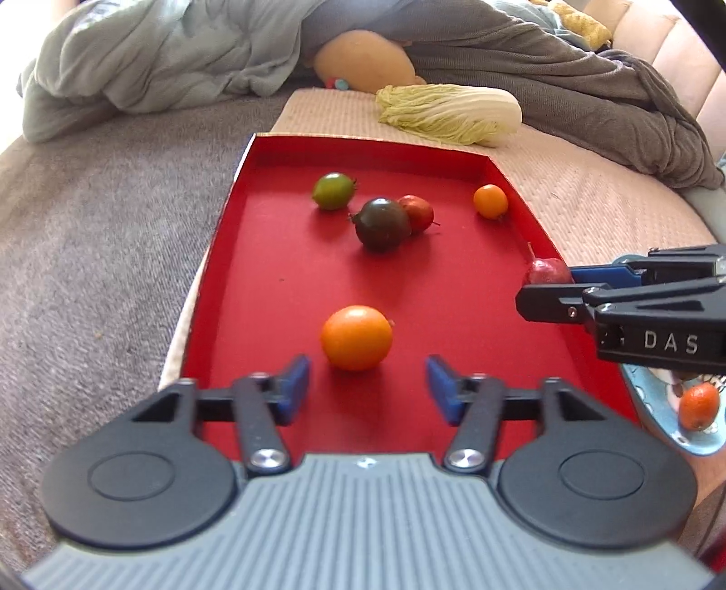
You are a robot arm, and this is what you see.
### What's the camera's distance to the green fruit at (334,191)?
25.4 centimeters.

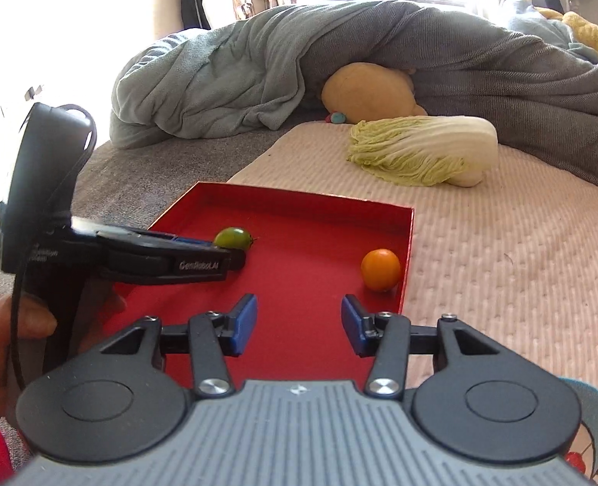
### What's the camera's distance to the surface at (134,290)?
24.9 centimeters.

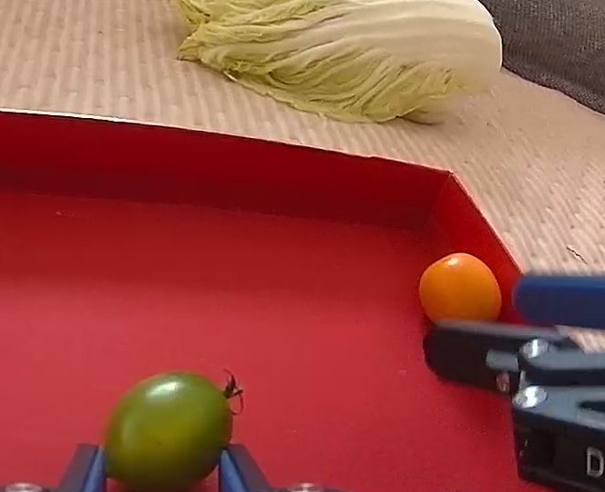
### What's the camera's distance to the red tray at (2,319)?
18.7 centimeters.

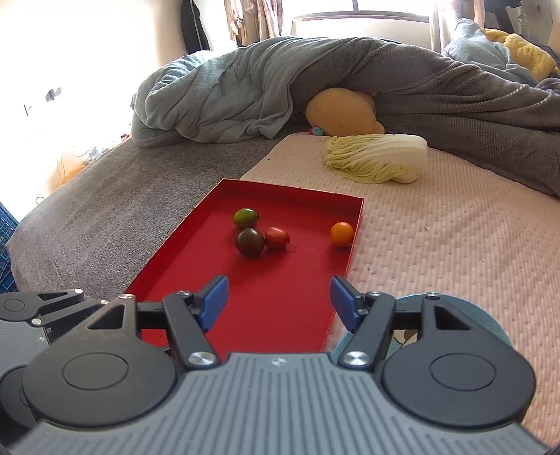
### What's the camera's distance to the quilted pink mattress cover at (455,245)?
30.6 centimeters.

